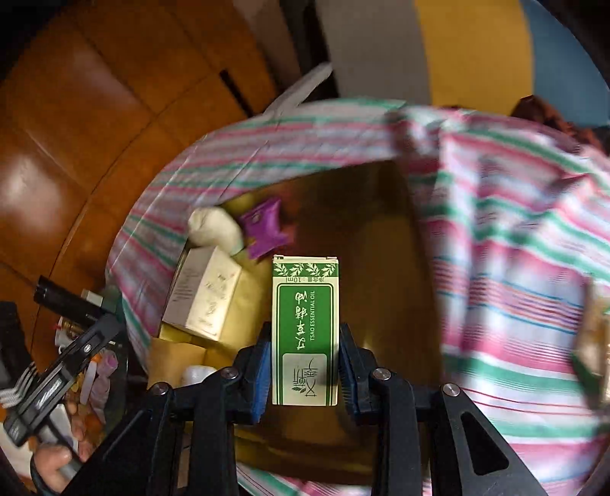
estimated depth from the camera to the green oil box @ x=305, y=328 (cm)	10
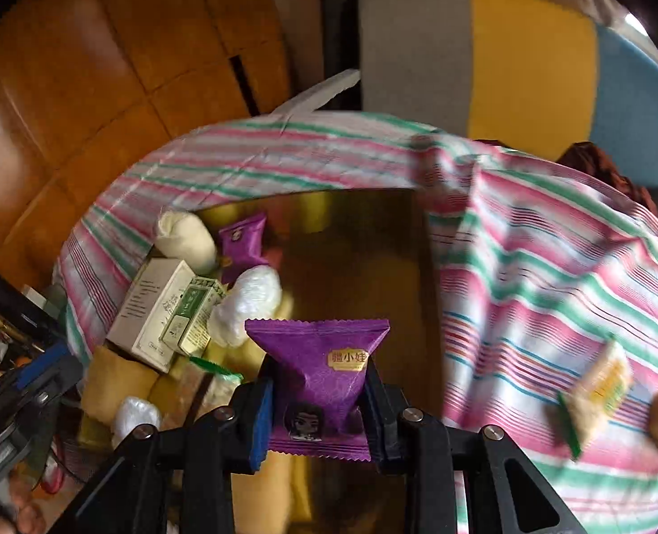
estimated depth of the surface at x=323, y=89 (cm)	67
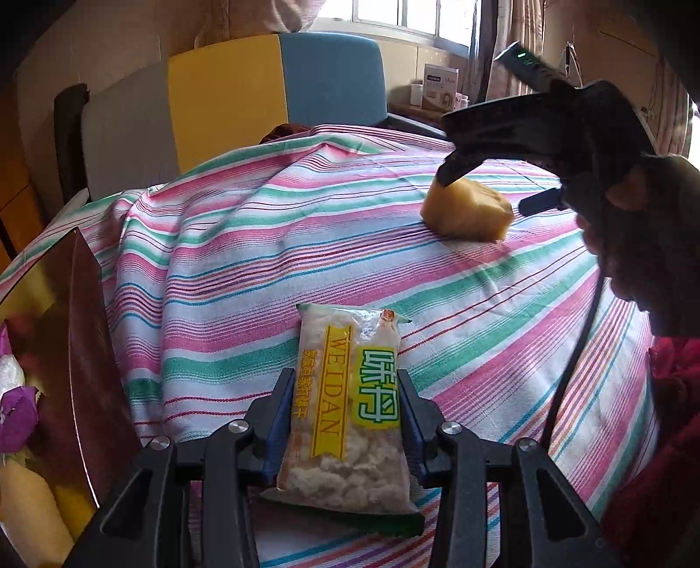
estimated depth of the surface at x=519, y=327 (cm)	15
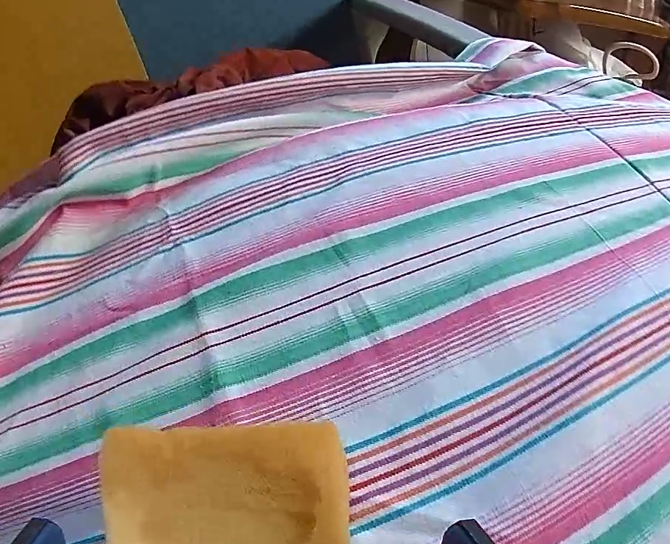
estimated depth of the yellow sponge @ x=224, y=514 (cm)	11
